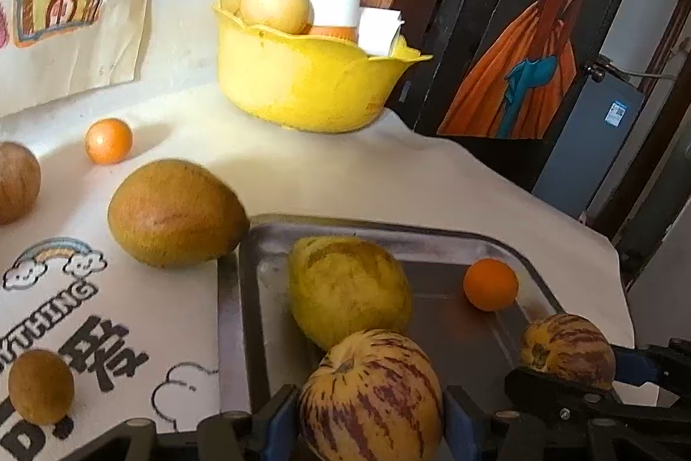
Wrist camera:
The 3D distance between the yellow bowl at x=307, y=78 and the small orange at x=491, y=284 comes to 8.7 inches.
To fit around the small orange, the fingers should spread 1.4 inches.
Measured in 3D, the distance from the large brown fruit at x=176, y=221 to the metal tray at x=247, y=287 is 1.9 inches.
